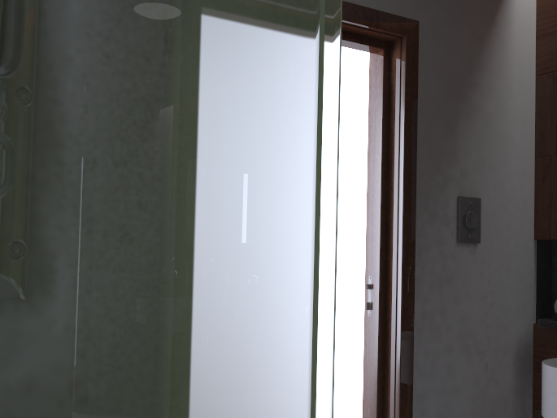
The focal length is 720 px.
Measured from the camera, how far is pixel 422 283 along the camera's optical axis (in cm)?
243

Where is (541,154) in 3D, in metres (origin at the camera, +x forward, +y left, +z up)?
(2.73, -1.00, 0.21)

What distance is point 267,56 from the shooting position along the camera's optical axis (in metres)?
1.27

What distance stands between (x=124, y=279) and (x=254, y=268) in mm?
230

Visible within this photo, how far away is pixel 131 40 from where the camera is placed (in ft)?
3.73

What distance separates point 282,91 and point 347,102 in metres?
3.07

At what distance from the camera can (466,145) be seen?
101 inches

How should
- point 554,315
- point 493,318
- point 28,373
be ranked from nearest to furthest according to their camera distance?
point 28,373, point 493,318, point 554,315

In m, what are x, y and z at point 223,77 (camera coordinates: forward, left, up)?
(1.22, 0.09, 0.22)

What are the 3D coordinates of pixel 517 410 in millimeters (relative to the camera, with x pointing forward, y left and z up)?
(2652, -891, -750)

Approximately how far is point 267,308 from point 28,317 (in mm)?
397

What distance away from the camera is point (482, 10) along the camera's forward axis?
2642mm

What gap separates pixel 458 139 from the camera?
8.36 ft

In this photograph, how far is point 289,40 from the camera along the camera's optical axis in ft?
4.24

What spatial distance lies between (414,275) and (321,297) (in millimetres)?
1171

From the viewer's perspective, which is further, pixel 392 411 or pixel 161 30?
pixel 392 411

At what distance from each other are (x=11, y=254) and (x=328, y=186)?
56 cm

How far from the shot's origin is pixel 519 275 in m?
2.69

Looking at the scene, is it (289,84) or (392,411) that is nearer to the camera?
(289,84)

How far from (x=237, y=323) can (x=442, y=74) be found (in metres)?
1.60

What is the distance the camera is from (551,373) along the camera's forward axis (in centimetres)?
217

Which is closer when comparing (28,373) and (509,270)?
(28,373)

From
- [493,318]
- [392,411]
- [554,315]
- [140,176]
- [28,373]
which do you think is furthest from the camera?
[554,315]
